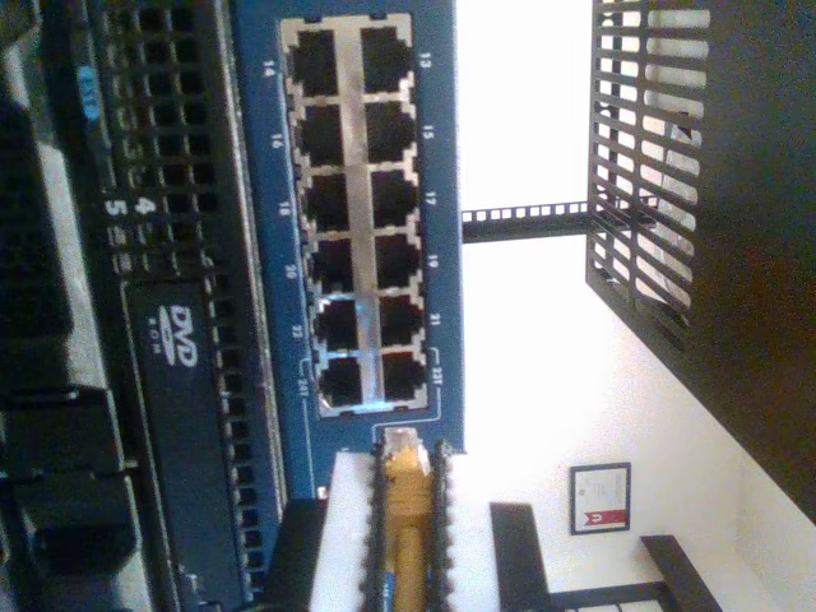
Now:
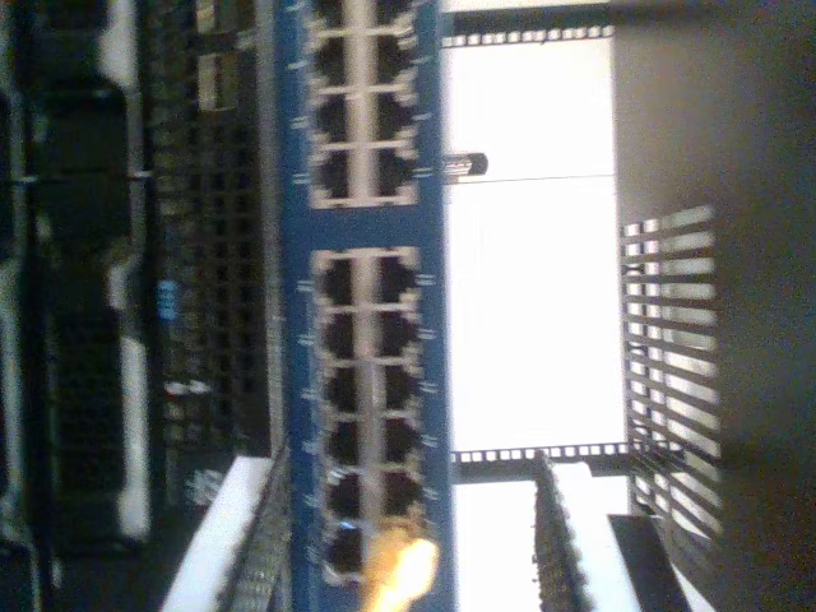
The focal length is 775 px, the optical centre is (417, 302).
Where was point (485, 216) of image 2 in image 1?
out of view
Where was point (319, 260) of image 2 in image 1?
[287, 32]
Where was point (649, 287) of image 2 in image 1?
[626, 41]
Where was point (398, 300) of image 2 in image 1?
[390, 88]
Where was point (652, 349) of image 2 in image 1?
[624, 113]
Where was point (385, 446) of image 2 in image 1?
[382, 266]
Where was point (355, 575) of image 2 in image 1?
[353, 406]
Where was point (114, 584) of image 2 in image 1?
[74, 436]
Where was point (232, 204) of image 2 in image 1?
out of view
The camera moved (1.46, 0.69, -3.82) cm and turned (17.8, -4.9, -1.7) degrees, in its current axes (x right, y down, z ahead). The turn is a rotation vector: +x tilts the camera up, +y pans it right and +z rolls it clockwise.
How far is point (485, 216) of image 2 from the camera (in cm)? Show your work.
Match in image 1: out of view, so can't triangulate
Depth ≈ 92.0 cm
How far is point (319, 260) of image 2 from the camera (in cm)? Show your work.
Match in image 1: (287, 32)
Lens distortion: small
With the camera's turn undone = (287, 32) rotated by (-17.8, 4.9, 1.7) degrees = (364, 282)
Disparity in x = 364 - 319 = 45 px
Pixels from centre = 364 - 417 = -53 px
Depth = (focal length · move right - pixels from centre · move ahead) / disparity = (775 · 1.46 - (-53) · (-3.82)) / 45 = (1131.5 - 202.46) / 45 = 929.04 / 45 = 20.6 cm
